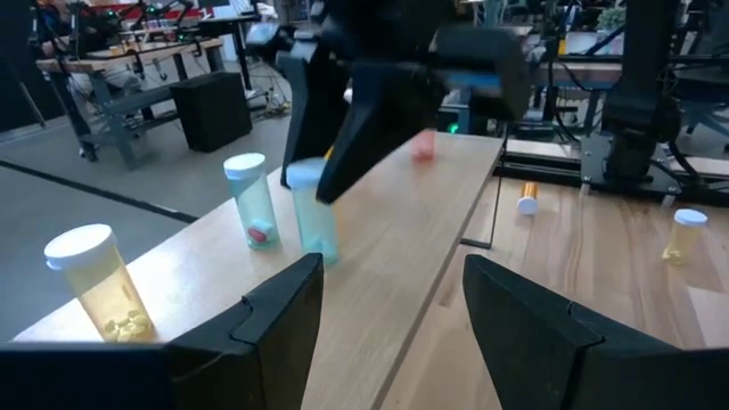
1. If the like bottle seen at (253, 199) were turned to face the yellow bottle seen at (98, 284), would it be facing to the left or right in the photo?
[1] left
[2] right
[1] left
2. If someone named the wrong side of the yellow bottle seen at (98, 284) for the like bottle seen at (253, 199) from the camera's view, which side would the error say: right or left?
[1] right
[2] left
[2] left
